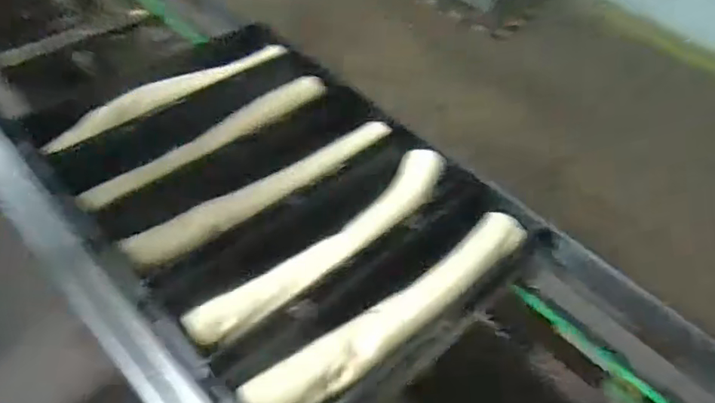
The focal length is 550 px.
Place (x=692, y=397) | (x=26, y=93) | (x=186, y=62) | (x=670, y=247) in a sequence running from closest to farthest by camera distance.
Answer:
(x=692, y=397)
(x=26, y=93)
(x=186, y=62)
(x=670, y=247)

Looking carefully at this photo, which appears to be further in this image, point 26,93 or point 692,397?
point 26,93

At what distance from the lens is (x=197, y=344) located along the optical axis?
513 mm

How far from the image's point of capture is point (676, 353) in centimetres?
59.4

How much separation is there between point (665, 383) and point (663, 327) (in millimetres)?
72

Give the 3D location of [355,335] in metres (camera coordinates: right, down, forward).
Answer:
(-0.002, 0.130, 0.536)

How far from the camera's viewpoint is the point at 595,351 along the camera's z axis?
0.658 meters

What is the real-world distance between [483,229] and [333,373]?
227 mm

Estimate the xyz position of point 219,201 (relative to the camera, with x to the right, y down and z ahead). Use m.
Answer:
(-0.153, 0.000, 0.613)

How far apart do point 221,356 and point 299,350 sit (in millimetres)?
72

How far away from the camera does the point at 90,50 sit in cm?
99.7

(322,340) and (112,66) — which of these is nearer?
(322,340)

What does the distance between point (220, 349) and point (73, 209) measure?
0.824 ft

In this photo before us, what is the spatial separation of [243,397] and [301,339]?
0.079 m

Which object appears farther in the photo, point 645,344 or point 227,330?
point 645,344

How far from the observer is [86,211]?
24.55 inches

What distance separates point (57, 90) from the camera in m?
0.952

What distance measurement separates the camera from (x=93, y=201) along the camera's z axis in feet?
2.055

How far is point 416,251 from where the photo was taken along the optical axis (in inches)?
23.09

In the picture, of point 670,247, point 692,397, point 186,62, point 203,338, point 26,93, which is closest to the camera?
point 203,338

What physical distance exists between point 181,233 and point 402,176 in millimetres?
262

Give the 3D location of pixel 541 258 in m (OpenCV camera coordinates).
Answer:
(0.221, 0.068, 0.662)

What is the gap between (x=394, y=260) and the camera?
58.5cm
